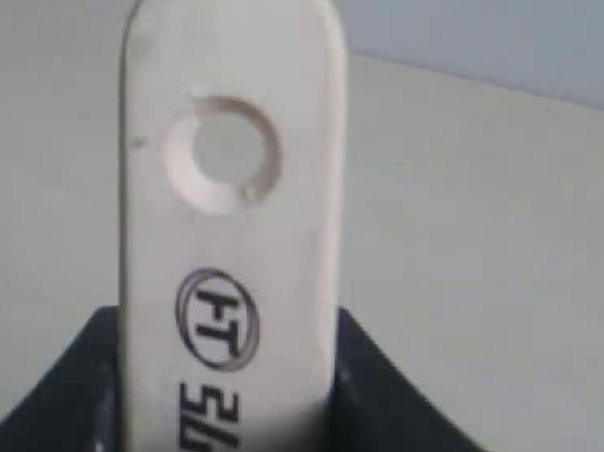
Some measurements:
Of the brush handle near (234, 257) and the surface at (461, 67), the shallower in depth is the brush handle near (234, 257).
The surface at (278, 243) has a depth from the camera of nine centimetres.
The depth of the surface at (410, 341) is thirty-five centimetres.
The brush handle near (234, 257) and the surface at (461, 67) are forty-five centimetres apart.
